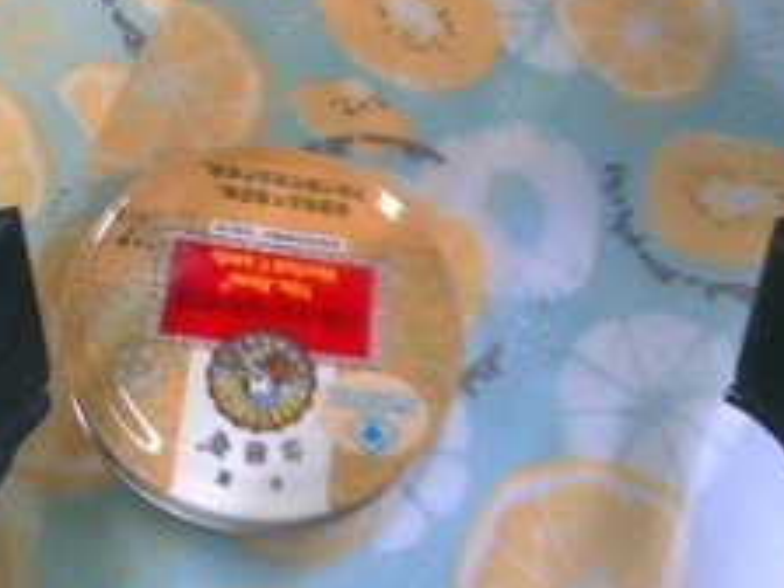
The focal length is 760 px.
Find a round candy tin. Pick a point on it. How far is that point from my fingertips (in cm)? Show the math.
Where the fingertips would meet: pixel (372, 282), depth ≈ 10.8 cm
Round candy tin: pixel (267, 330), depth ≈ 13.1 cm
Forward = object depth - fingertip depth = 13.1 - 10.8 = 2.3 cm
Right of the fingertips ≈ -1.7 cm
Down from the fingertips ≈ 0.7 cm
Total distance = sqrt(forward^2 + right^2 + down^2) = sqrt(2.3^2 + (-1.7)^2 + 0.7^2) = 2.9 cm
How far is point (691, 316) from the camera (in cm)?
17.1
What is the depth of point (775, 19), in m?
0.201
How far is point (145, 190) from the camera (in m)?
0.137
